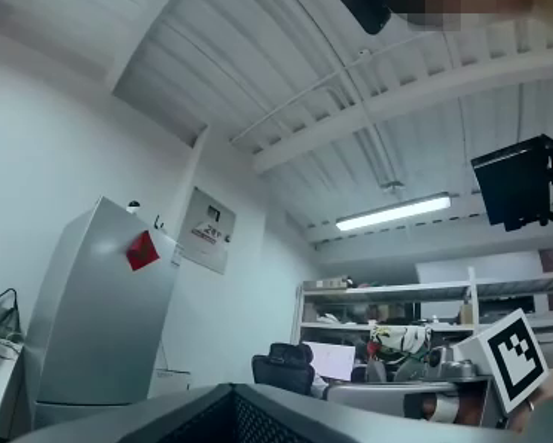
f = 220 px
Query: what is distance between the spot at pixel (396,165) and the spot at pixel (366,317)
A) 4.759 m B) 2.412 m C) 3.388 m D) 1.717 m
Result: D) 1.717 m
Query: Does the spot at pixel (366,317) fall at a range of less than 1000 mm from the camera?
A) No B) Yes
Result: A) No
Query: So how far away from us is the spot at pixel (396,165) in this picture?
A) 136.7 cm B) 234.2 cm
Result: B) 234.2 cm
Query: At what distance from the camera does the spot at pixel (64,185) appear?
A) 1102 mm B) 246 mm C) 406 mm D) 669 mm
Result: A) 1102 mm
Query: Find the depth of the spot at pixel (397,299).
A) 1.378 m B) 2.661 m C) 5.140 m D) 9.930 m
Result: B) 2.661 m
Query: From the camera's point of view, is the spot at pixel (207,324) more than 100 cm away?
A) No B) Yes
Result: B) Yes
